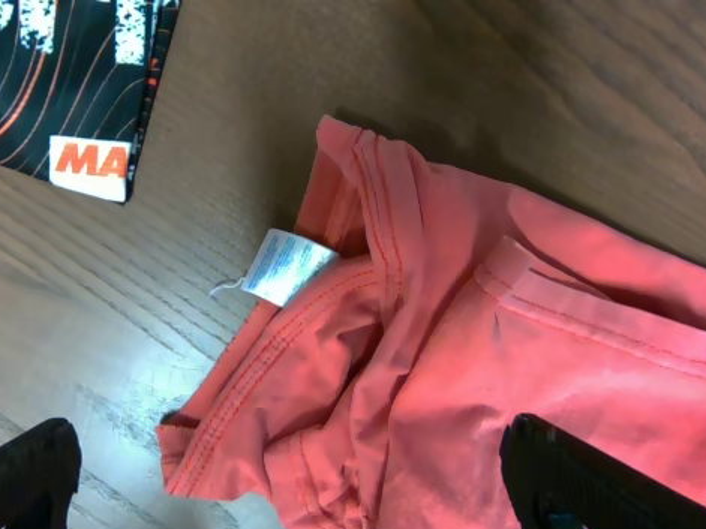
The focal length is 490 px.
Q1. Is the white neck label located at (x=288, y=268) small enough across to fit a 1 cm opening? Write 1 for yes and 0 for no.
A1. 0

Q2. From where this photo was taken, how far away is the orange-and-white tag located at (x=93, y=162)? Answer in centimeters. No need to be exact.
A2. 20 cm.

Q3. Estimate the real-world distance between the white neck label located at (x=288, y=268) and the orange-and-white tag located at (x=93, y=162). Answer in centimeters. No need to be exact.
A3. 9 cm.

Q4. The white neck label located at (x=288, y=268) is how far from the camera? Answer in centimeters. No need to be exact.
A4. 21 cm.

